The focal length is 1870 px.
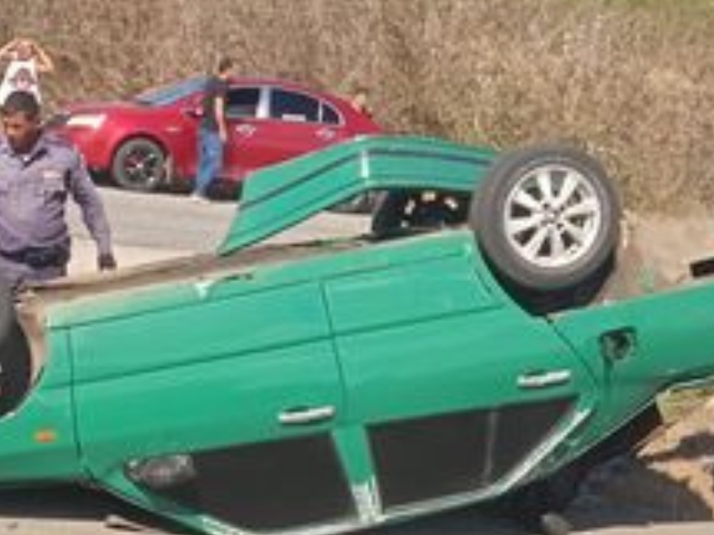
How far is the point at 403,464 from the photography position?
271 inches

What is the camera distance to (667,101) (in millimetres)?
26778

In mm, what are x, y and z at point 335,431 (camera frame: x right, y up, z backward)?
(-79, -589, -6731)

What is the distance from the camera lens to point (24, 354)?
22.0ft

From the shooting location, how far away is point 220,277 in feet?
22.7

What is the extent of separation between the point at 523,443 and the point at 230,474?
1113 millimetres

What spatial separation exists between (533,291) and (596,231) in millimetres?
337

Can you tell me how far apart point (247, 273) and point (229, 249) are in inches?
28.2

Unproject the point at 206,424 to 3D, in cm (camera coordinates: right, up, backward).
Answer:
(-53, -56, -661)

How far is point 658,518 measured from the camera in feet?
27.6

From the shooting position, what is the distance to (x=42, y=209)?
26.6ft

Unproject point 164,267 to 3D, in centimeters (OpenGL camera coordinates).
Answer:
(-79, 0, -764)

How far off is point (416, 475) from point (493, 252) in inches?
34.2

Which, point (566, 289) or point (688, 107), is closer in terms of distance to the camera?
point (566, 289)

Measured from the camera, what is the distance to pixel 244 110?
22532 millimetres

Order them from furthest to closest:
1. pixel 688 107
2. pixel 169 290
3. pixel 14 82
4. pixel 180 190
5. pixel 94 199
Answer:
pixel 688 107 → pixel 180 190 → pixel 14 82 → pixel 94 199 → pixel 169 290

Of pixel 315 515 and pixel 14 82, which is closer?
pixel 315 515

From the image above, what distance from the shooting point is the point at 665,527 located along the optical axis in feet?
27.0

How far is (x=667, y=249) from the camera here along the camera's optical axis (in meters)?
7.57

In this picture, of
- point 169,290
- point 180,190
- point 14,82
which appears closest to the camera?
point 169,290

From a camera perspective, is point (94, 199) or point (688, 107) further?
point (688, 107)

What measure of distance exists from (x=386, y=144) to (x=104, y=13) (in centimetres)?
2110

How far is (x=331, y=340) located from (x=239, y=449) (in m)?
0.51
